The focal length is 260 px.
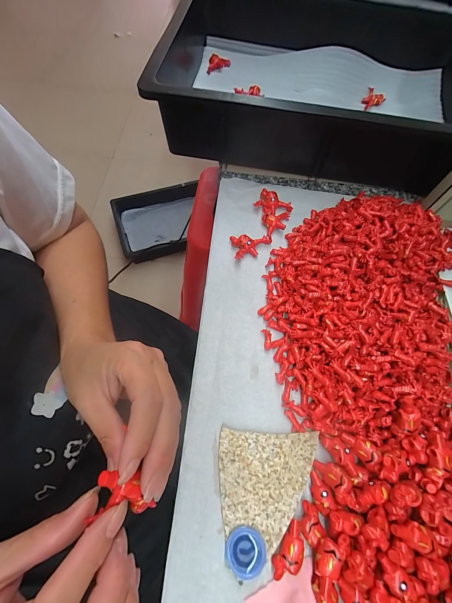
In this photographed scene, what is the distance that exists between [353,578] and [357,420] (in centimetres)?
10.3

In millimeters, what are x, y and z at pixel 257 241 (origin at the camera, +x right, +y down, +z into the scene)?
(38, -72, 319)

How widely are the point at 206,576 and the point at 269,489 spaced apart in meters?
0.075

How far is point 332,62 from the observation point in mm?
428

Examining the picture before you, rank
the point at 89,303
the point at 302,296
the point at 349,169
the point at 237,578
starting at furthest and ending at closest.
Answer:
the point at 349,169 → the point at 302,296 → the point at 89,303 → the point at 237,578

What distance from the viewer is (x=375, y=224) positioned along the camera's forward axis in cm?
28.9

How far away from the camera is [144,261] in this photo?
1.139 m

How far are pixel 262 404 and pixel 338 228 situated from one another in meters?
0.207

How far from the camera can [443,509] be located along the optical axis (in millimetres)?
195

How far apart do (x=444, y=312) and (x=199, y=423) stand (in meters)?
0.264

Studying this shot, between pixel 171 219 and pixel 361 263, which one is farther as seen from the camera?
pixel 171 219

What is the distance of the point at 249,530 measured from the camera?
0.202 metres

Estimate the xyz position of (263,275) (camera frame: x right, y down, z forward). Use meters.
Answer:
(0.043, -0.030, 0.306)

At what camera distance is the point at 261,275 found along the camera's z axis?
0.307m

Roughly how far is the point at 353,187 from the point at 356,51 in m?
0.244

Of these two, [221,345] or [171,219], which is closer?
[221,345]

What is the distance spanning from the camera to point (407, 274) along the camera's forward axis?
28.8 centimetres

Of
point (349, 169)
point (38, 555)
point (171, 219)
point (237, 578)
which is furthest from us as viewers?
point (171, 219)

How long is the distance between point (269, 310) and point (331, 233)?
117 mm

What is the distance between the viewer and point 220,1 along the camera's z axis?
1.337ft

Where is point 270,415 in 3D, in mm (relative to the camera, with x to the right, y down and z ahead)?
(42, 106, 248)

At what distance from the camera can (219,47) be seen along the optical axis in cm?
46.7

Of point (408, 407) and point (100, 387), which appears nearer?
point (100, 387)
